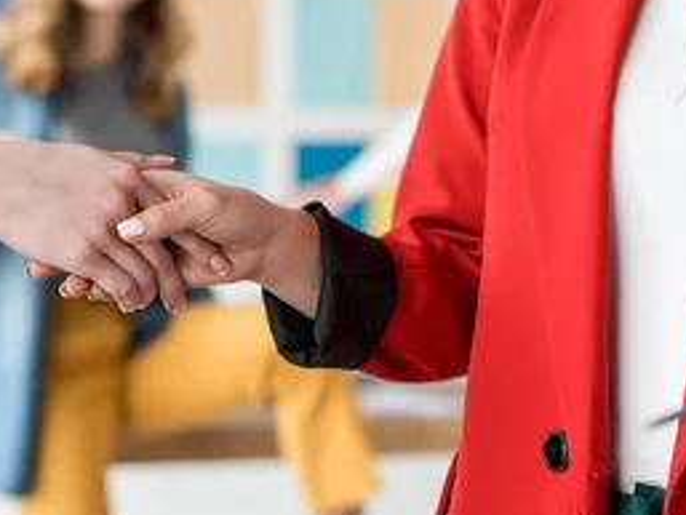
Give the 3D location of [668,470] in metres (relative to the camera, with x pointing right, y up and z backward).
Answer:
(0.24, -0.16, -1.48)

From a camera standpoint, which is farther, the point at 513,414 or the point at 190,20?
the point at 190,20

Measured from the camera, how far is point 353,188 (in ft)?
13.4

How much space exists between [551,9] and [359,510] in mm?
2183

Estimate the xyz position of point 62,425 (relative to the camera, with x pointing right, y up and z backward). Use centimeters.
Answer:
(-51, -31, -352)

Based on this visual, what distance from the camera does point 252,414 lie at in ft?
12.9

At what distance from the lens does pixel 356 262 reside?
1.59 meters

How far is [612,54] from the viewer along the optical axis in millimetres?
1528

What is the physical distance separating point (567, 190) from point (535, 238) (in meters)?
0.05

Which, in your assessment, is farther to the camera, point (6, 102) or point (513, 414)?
point (6, 102)

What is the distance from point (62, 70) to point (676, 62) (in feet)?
7.41

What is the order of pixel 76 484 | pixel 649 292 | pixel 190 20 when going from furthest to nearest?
pixel 190 20 > pixel 76 484 > pixel 649 292

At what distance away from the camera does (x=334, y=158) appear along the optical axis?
5052mm

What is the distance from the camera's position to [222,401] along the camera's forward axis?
3.60 meters

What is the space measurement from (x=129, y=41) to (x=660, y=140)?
2410mm

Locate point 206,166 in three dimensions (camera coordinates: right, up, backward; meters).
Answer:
(-0.35, 0.23, -4.92)

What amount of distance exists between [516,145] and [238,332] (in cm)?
210

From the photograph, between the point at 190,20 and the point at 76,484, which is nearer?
the point at 76,484

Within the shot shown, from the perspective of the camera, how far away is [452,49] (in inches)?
65.4

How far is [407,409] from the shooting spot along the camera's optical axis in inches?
153

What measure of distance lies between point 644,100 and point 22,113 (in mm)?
2242

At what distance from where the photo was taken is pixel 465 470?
1.59m

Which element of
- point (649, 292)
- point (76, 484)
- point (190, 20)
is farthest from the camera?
point (190, 20)
